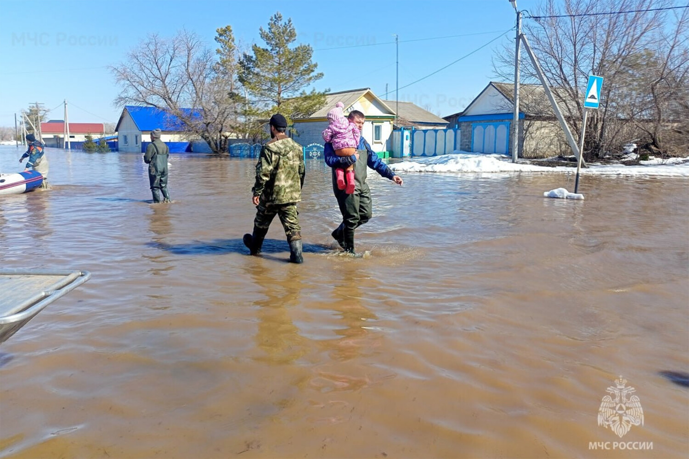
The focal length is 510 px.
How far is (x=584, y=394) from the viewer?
303 cm

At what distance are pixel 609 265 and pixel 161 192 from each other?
9638 millimetres

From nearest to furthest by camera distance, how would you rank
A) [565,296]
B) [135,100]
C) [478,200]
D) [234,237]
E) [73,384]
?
[73,384]
[565,296]
[234,237]
[478,200]
[135,100]

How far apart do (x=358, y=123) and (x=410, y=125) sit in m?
38.9

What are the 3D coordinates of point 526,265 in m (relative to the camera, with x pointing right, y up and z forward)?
(2.13, -0.42, 6.01)

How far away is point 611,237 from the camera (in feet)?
24.7

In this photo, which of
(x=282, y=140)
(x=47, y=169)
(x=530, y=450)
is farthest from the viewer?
(x=47, y=169)

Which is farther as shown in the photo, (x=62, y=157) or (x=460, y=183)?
(x=62, y=157)

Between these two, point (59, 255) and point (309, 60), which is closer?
point (59, 255)

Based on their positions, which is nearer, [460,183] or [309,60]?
[460,183]

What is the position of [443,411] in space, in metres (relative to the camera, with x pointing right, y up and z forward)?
(0.54, -1.01, 2.83)

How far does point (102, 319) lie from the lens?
14.0 ft

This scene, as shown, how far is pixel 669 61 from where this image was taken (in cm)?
2373

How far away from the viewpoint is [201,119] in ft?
142

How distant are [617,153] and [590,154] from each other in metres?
1.39

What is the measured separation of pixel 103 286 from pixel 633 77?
2624cm

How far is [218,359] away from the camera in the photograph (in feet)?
11.4

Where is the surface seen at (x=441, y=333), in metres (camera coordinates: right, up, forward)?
(0.74, -0.79, 3.95)

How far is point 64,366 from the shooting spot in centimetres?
339

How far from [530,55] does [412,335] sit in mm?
16871

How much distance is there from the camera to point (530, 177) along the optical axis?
61.4ft

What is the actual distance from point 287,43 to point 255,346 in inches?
1449

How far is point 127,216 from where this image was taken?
9906 millimetres
